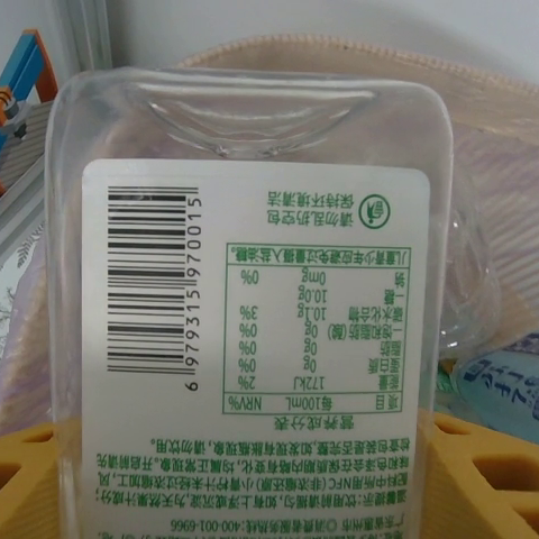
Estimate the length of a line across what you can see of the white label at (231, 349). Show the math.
True span ~ 5.1 cm
Edges: (83, 349), (420, 349)
Span in pixels = 420 - 83 = 337 px
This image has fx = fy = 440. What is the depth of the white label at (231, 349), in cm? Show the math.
Depth = focal length * true span / span in pixels = 440 * 5.1 / 337 = 6.7 cm
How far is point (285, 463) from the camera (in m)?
0.067
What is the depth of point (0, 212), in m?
0.459
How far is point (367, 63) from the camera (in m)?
0.155
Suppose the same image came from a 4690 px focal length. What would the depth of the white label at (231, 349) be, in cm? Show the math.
Depth = focal length * true span / span in pixels = 4690 * 5.1 / 337 = 71.0 cm
